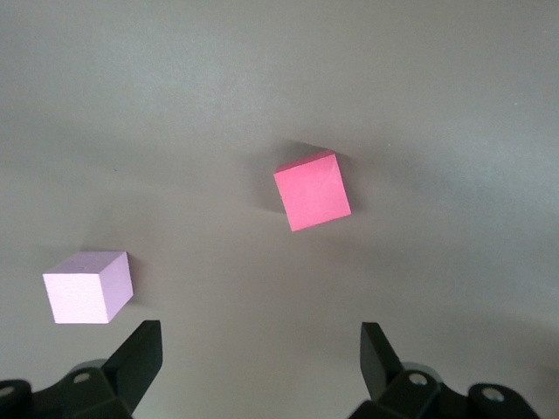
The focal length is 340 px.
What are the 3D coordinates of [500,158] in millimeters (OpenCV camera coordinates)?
(233, -58, 358)

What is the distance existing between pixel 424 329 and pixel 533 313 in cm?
12.9

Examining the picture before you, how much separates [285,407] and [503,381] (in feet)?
0.938

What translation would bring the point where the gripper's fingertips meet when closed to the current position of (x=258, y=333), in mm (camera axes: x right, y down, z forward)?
(-20, 91, 264)

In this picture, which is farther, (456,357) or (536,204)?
(456,357)

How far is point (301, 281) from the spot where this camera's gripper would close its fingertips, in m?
0.245

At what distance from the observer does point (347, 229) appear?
0.386m

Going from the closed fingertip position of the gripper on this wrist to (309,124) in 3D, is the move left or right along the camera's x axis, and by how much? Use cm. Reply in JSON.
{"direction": "right", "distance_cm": 3.9}

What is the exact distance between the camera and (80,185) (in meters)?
0.386

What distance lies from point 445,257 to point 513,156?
129 mm

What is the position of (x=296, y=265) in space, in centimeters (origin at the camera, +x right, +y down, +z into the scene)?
(1.7, 6.2, 40.1)

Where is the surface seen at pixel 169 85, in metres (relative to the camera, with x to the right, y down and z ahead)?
(-0.118, -0.134, 0.352)

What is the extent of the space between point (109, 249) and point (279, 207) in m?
0.212

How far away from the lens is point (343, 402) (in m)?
0.451

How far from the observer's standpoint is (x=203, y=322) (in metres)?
0.428

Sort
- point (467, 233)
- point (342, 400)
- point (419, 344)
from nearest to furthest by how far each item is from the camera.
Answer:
1. point (467, 233)
2. point (419, 344)
3. point (342, 400)

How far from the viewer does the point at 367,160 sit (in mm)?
364

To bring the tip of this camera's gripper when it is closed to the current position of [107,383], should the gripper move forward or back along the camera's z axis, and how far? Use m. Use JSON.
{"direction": "back", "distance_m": 0.061}

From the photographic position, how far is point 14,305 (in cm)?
43.4

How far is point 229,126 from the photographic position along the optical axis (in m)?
0.361

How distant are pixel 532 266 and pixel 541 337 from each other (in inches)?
3.85

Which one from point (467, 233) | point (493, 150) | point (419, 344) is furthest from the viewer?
point (419, 344)

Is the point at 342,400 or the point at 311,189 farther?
the point at 342,400

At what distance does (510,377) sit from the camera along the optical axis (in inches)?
16.91

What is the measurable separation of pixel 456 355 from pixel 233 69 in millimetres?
432

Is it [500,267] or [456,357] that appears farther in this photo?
[456,357]

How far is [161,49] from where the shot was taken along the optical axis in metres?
0.343
